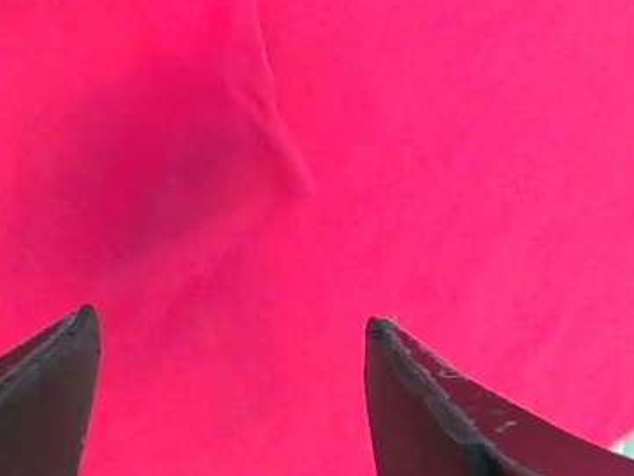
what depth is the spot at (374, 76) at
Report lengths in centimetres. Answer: 29.1 cm
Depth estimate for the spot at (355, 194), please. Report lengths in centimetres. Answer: 29.3 cm
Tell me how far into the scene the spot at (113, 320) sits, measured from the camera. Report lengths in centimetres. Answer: 24.5 cm
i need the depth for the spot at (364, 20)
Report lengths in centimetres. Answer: 28.5 cm
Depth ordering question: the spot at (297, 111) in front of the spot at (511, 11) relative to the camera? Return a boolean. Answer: True
